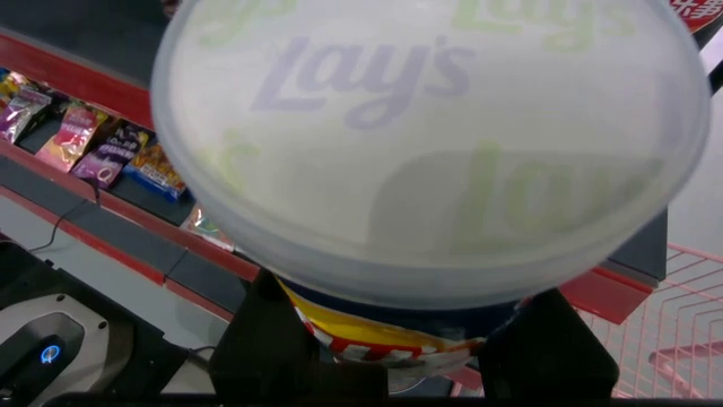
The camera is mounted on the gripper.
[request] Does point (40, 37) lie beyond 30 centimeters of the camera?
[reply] yes
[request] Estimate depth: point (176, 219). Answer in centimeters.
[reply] about 76.2 centimeters
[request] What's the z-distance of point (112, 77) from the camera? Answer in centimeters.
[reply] about 36.8 centimeters
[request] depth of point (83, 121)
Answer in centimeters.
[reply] about 87.7 centimeters
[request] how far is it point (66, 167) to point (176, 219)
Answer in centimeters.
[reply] about 32.1 centimeters
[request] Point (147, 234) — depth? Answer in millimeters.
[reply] about 1201 millimeters
